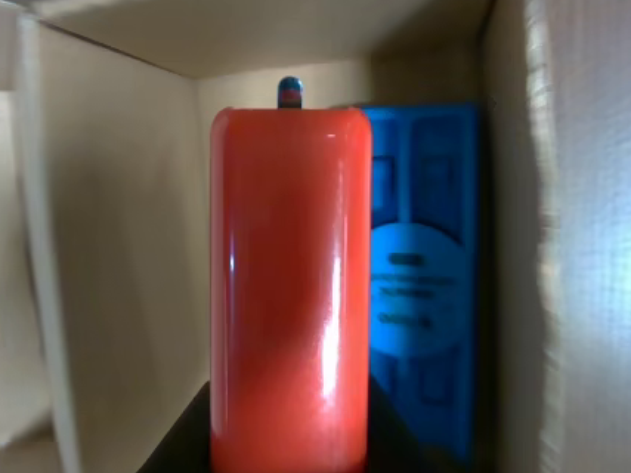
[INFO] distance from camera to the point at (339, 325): 2.6 in
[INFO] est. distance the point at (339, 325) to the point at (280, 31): 5.1 in
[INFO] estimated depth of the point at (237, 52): 7.3 in
